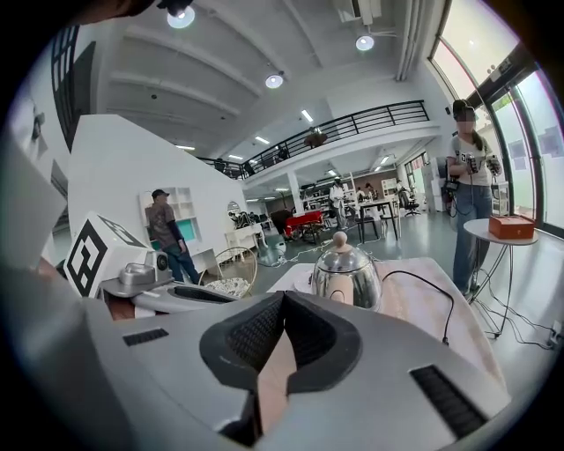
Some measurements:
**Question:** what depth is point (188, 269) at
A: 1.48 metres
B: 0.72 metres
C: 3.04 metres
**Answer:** A: 1.48 metres

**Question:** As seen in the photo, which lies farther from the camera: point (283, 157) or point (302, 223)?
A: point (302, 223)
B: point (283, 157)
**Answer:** B: point (283, 157)

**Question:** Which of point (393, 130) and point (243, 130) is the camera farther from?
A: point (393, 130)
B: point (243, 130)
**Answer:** B: point (243, 130)

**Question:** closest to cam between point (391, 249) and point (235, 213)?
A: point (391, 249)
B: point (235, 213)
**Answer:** A: point (391, 249)

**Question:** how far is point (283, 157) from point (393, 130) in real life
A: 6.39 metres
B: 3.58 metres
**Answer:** B: 3.58 metres

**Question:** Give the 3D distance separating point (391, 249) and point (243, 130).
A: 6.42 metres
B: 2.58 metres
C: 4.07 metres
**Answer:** A: 6.42 metres

